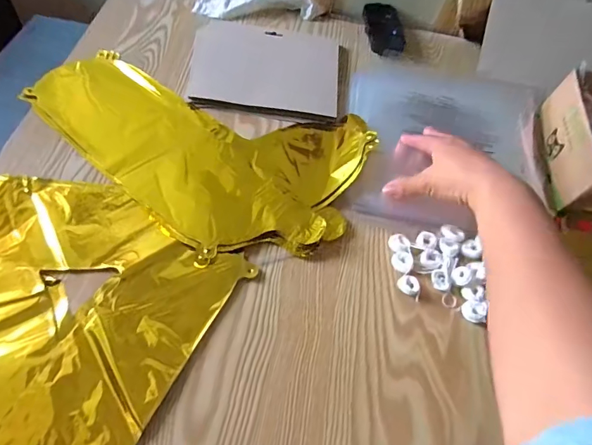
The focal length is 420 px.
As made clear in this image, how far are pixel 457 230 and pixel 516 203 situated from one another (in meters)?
0.137

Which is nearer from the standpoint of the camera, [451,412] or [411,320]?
[451,412]

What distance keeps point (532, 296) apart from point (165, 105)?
448mm

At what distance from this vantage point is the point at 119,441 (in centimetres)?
32.2

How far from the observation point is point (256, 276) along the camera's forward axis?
1.360 feet

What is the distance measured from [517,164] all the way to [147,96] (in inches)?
18.66

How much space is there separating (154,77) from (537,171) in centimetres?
51.1

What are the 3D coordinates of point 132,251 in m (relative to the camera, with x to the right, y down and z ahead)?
(-0.163, 0.029, 0.404)

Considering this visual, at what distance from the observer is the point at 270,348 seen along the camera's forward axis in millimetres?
383

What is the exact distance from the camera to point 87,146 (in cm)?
47.1

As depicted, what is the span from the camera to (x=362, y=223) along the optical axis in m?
0.468

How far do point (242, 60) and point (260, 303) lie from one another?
0.359m

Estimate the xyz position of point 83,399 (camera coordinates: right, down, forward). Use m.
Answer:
(-0.175, 0.145, 0.335)

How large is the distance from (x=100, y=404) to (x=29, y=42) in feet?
1.790

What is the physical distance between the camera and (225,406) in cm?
35.2

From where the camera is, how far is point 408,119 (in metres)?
0.557

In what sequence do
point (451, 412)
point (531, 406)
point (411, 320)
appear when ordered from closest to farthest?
1. point (531, 406)
2. point (451, 412)
3. point (411, 320)

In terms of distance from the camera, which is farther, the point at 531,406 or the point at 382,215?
the point at 382,215

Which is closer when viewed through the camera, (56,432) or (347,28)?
(56,432)

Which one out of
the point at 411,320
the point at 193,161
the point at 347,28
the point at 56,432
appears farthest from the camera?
the point at 347,28

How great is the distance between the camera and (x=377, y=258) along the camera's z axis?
1.475 ft

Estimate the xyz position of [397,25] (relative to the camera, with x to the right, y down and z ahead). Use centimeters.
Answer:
(16.2, -31.8, 66.9)

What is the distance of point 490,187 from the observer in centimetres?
36.4
